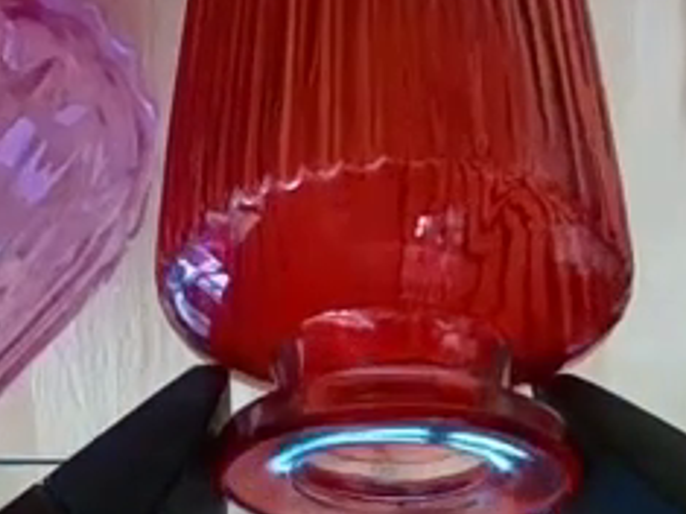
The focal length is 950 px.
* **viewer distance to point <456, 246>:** 8.6 cm
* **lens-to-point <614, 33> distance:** 25.5 cm
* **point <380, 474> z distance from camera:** 8.9 cm
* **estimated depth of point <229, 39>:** 10.0 cm
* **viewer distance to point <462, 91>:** 9.0 cm
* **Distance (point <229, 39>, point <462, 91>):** 2.6 cm
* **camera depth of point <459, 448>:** 8.5 cm
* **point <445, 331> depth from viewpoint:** 8.7 cm
